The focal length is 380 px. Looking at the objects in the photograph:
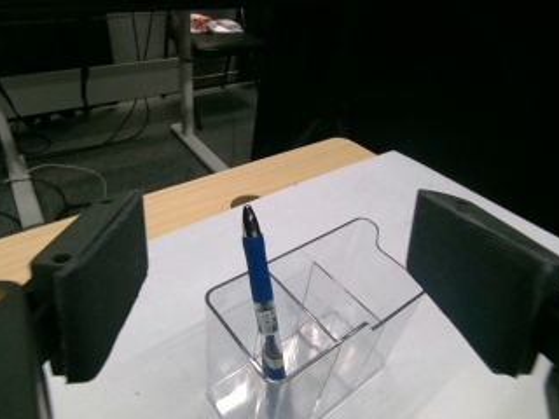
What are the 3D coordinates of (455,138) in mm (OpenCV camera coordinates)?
(465, -188, 1039)

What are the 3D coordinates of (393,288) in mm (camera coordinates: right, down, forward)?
(75, 52, 254)

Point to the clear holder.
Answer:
(320,322)

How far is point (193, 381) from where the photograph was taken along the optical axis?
0.846 feet

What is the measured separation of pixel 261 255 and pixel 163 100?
88.29 inches

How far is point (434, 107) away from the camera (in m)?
1.07

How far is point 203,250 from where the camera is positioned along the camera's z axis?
35.9 cm

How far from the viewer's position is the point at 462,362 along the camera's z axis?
30.1cm

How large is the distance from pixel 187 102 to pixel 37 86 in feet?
1.97

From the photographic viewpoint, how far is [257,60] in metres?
2.37

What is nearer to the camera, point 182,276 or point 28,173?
point 182,276

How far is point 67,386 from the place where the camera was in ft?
0.79

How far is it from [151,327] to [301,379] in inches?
6.22

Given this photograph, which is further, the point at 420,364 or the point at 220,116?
the point at 220,116

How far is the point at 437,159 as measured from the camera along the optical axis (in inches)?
43.55

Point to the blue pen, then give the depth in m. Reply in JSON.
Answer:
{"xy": [262, 290], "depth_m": 0.203}

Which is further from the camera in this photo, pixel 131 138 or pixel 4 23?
pixel 131 138

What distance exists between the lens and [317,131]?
57.01 inches

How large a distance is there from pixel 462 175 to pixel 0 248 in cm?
103.9
